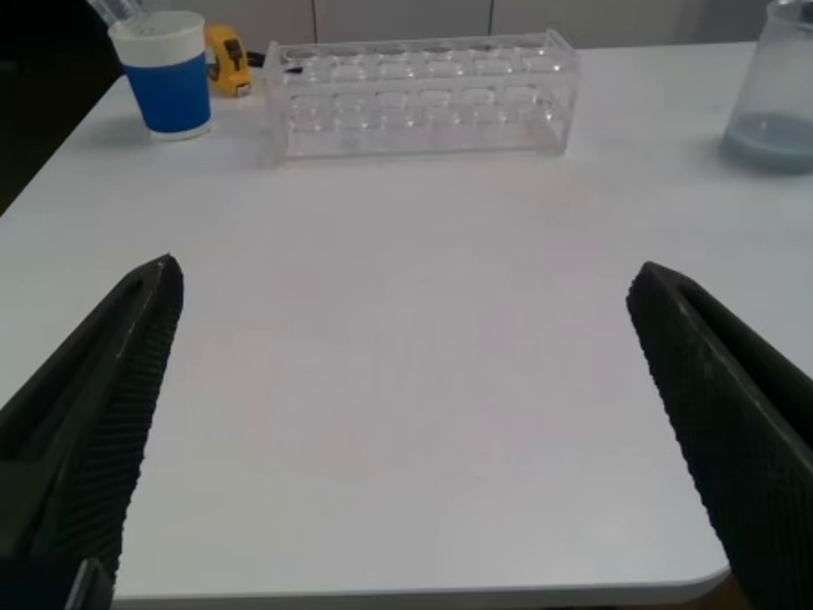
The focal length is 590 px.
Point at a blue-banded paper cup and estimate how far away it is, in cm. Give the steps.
Location: (162, 53)
Edge pixels: (153, 15), (188, 137)
Apparent size = √((188 − 153)² + (137 − 15)²) = 127 px
Physical size ≈ 10.6 cm
Depth = focal length × physical size / apparent size = 590 × 10.6 / 127 = 49.2 cm
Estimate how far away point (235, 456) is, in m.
0.262
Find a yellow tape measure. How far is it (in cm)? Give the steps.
Location: (229, 75)
Edge pixels: (226, 25), (230, 94)
Apparent size = √((230 − 226)² + (94 − 25)²) = 69 px
Physical size ≈ 6.5 cm
Depth = focal length × physical size / apparent size = 590 × 6.5 / 69 = 55.6 cm
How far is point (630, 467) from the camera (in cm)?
24.8
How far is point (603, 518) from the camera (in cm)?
23.1
